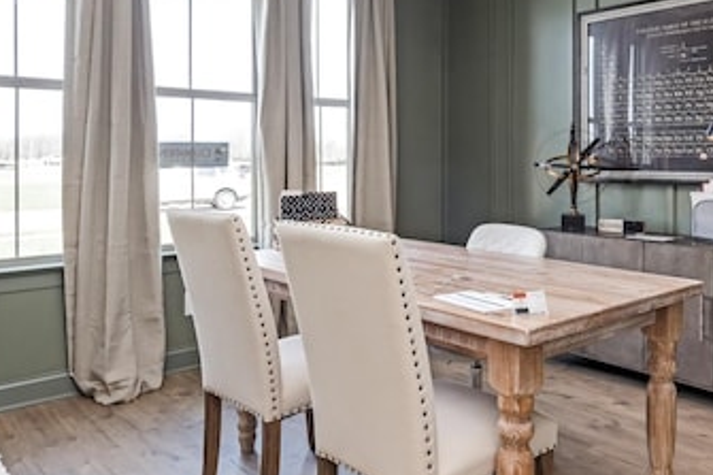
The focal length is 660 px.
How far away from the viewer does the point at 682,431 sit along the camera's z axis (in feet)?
9.53

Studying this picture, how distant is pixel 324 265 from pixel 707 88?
268 cm

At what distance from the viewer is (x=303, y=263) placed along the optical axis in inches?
69.4

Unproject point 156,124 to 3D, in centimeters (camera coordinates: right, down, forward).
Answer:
(-105, -61, 360)

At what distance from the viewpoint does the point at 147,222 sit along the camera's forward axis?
3.61 meters

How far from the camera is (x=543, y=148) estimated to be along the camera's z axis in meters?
4.28

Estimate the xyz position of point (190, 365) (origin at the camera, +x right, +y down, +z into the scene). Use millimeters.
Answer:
(-933, 717, 3977)

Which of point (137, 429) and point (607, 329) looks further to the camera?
point (137, 429)

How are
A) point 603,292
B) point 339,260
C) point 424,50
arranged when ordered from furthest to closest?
point 424,50 → point 603,292 → point 339,260

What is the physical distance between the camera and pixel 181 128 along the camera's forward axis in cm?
391

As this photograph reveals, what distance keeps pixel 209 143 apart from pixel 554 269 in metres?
2.35

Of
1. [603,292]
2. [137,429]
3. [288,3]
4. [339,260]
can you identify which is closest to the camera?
[339,260]

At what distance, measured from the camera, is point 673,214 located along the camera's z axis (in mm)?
3582

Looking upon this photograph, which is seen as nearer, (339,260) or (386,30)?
(339,260)

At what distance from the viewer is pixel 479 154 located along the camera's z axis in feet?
15.5

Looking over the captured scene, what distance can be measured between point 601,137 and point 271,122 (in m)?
2.00

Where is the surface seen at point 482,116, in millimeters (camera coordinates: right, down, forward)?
(921, -888, 4695)

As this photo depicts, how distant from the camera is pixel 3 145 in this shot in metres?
3.43

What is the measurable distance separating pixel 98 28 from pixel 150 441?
2.00 meters

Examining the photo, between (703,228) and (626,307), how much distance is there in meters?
1.68

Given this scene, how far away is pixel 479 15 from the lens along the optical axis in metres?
4.65

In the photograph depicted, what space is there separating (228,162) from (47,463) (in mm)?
1892

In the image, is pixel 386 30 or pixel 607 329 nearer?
pixel 607 329
